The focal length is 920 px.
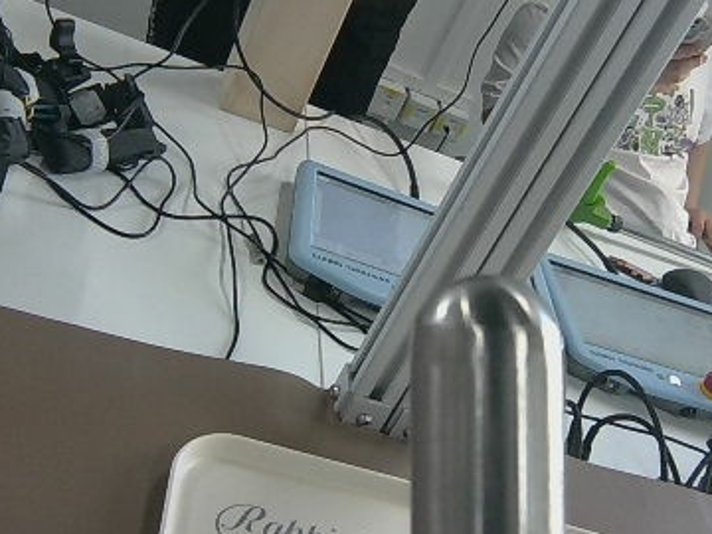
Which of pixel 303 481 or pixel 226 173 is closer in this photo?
pixel 303 481

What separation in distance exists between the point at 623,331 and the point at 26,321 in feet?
2.233

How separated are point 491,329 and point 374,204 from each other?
900mm

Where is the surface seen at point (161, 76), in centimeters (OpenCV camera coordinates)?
(-23.2, -22.9, 111.4)

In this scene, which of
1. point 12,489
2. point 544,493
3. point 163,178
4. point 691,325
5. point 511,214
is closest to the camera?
point 544,493

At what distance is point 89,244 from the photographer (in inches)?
31.56

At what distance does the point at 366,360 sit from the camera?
22.19 inches

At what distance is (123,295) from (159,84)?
0.412 m

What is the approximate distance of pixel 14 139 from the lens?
75.2 cm

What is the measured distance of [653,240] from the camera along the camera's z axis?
130.8cm

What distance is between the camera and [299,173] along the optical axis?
3.305ft

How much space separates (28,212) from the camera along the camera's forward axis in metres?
0.802

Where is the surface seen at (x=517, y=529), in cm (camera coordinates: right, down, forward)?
(1.9, 3.1, 10.9)

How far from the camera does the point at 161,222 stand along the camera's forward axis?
2.858 ft

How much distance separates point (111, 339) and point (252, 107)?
602 millimetres

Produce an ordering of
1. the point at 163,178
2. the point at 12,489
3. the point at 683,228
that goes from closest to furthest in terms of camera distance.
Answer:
the point at 12,489 < the point at 163,178 < the point at 683,228

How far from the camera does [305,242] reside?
2.918 feet

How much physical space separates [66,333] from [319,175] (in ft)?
1.643

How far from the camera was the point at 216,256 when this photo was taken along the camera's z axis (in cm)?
86.6

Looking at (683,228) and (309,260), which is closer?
(309,260)

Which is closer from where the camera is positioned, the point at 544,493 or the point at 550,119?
the point at 544,493

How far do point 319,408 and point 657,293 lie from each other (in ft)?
2.225

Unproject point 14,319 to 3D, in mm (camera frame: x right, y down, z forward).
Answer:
(-193, 30, 540)
